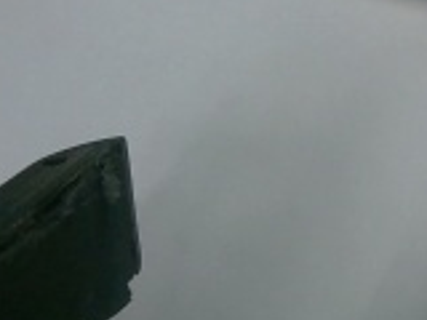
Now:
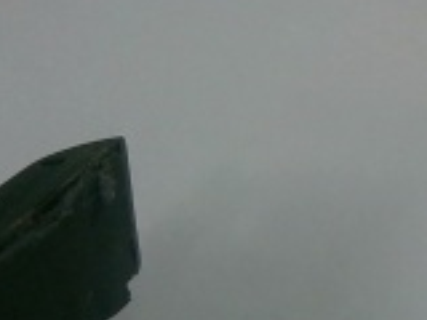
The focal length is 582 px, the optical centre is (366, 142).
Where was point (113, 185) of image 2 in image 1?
on the gripper
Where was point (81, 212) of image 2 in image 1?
on the gripper
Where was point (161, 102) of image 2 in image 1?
out of view
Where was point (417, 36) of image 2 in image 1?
[227, 240]
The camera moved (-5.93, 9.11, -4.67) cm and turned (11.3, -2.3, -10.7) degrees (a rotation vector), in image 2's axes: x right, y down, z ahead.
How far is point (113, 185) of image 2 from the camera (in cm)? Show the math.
Match in image 1: it moves with the camera, so can't triangulate
Estimated depth: about 8.0 cm
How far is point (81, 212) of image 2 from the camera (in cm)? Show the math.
Match in image 1: it moves with the camera, so can't triangulate
Estimated depth: about 7.3 cm
